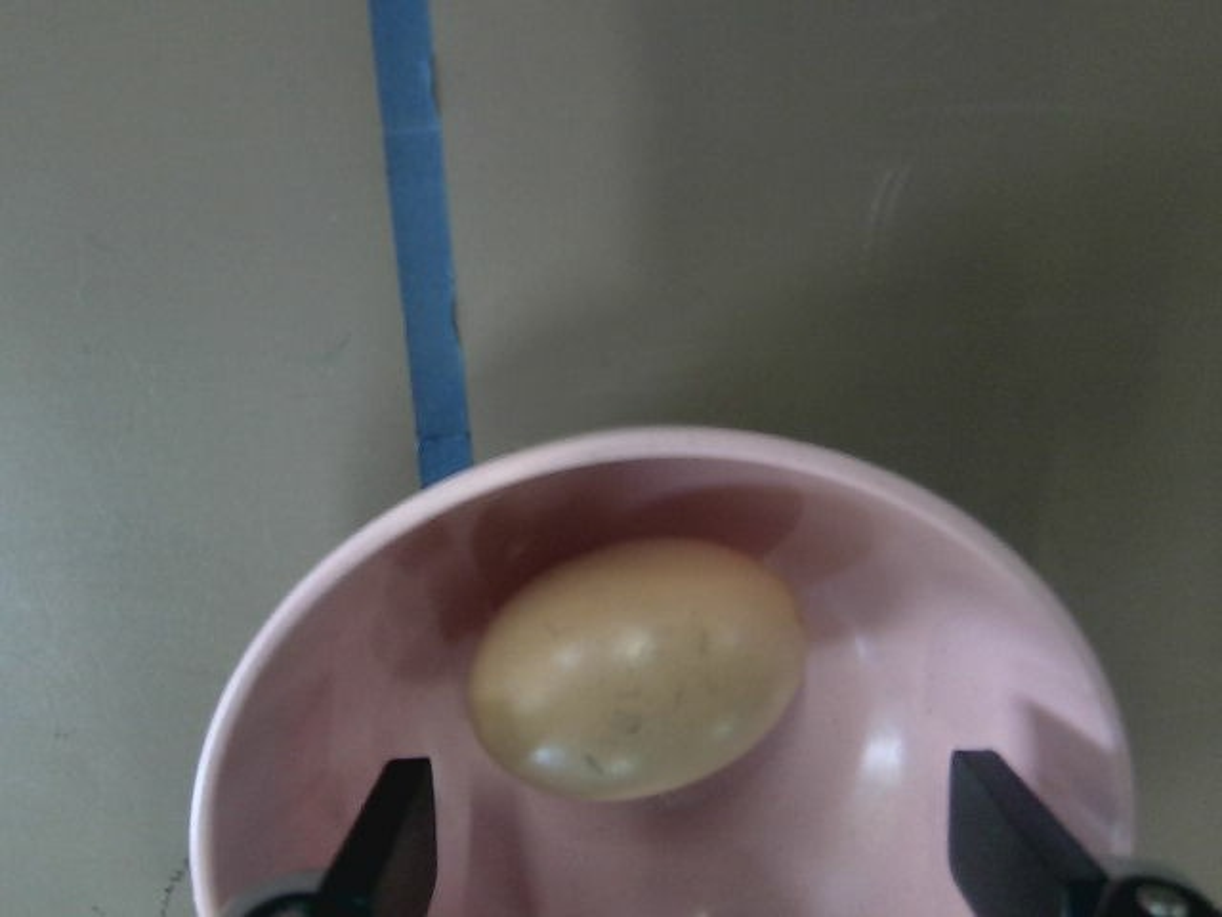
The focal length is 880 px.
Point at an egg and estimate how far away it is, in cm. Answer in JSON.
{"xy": [638, 667], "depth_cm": 14.3}
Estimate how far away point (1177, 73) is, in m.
0.154
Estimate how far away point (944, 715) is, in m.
0.154
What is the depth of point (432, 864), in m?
0.146
